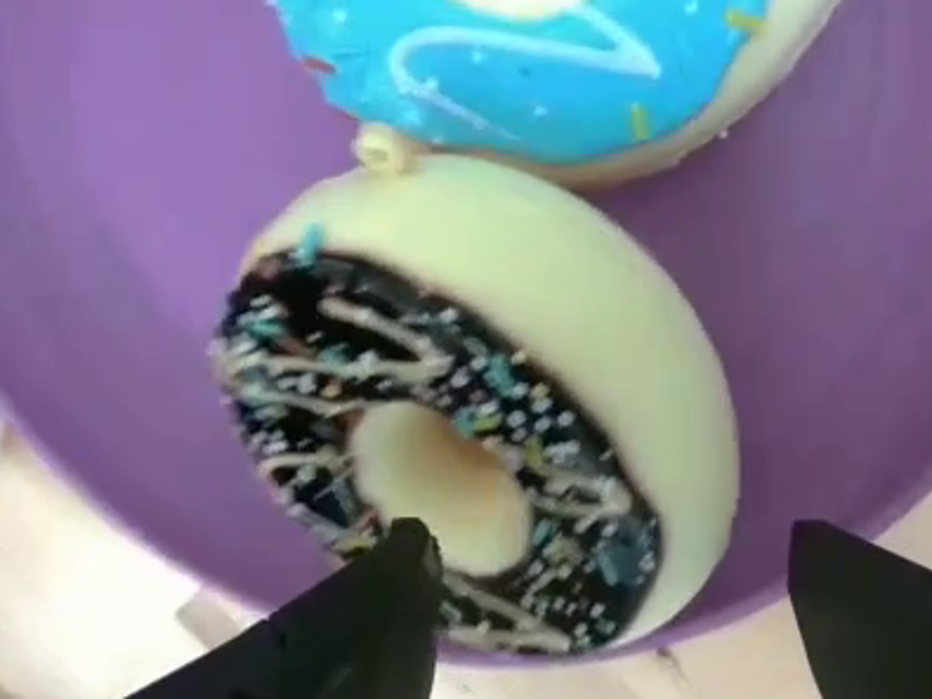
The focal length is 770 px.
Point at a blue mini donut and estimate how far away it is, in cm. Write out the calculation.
Location: (560, 90)
Edge pixels: (322, 76), (723, 76)
Span in the image = 723 - 322 = 401 px
True span ≈ 5.1 cm
Depth = focal length · true span / span in the image = 770 · 5.1 / 401 = 9.8 cm
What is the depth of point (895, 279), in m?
0.107
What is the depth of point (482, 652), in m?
0.128
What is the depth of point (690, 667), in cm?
16.3
